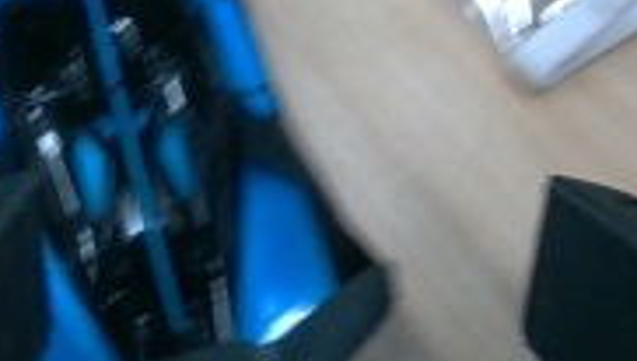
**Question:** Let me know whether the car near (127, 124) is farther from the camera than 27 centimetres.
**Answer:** no

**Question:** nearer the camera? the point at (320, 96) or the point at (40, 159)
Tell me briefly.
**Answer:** The point at (40, 159), it seems.

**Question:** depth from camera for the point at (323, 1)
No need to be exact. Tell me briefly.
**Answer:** About 20 centimetres from the camera.

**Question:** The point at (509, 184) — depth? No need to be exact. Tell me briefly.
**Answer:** It's about 17 centimetres away.

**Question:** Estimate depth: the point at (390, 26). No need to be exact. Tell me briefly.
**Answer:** I'd estimate 19 centimetres.

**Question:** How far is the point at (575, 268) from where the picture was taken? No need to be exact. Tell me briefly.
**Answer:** It's roughly 9 centimetres from the lens.

